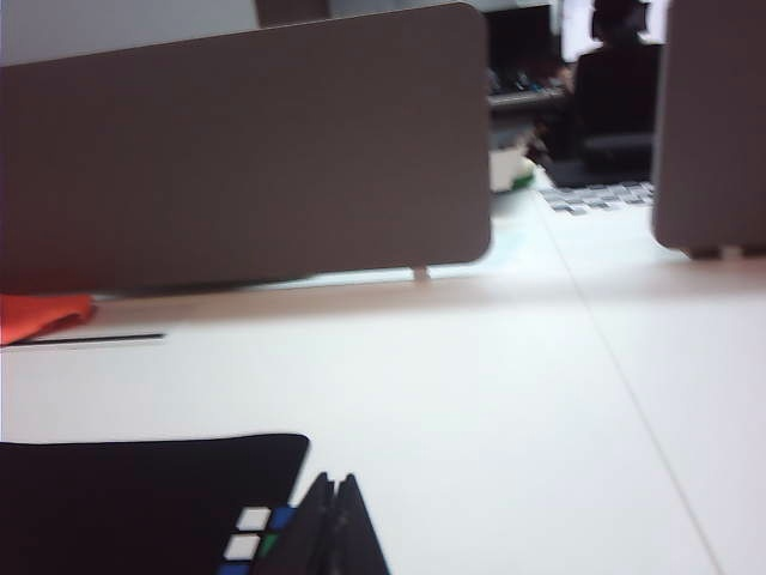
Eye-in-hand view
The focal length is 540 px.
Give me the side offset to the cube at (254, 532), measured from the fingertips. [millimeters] 68 mm left
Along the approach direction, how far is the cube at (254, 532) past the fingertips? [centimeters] 12.1 cm
